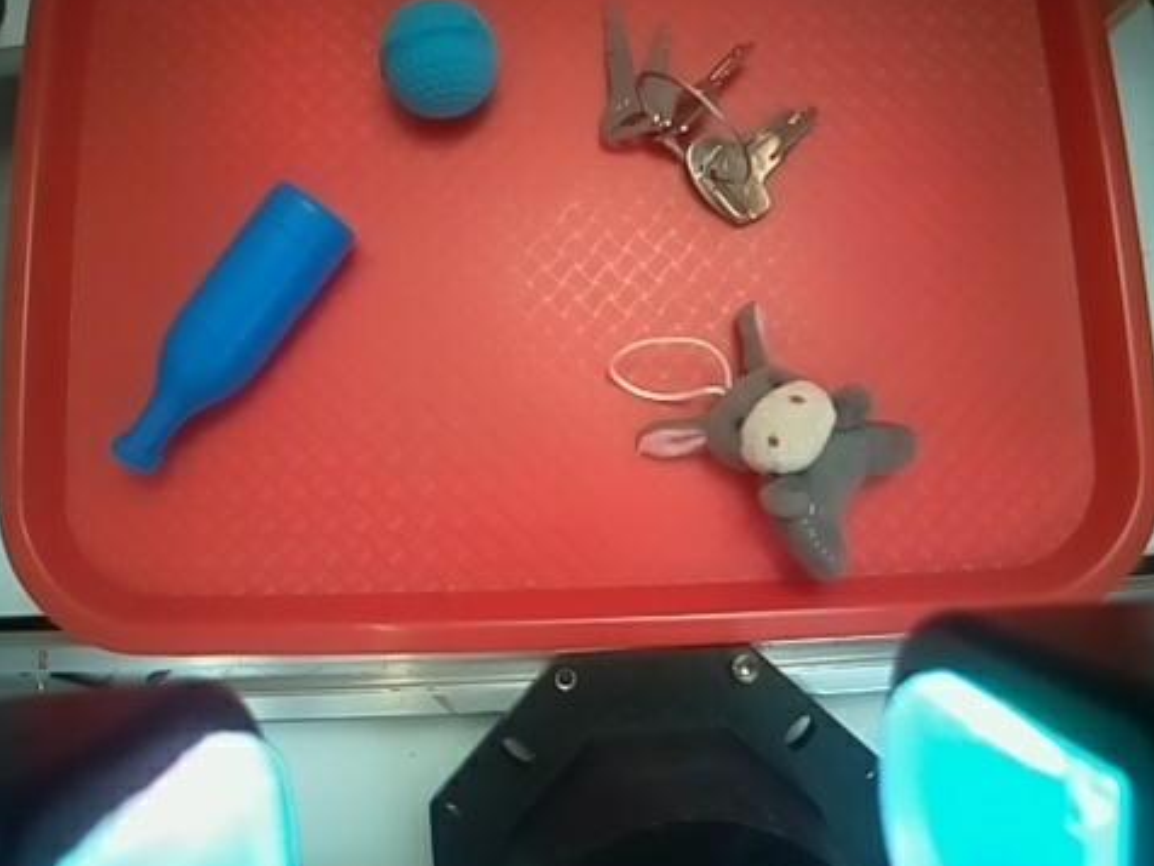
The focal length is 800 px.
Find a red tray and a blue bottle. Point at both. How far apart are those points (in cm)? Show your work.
Red tray: at (558, 605), depth ≈ 27.0 cm
Blue bottle: at (236, 326), depth ≈ 25.7 cm
Offset across the image ≈ 14.0 cm
Depth offset = 27.0 − 25.7 = 1.3 cm
Distance = √(offset across the image² + depth offset²) = √(14.0² + 1.3²) = 14.1 cm
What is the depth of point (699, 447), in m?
0.276
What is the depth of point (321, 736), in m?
0.271
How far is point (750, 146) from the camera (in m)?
0.288
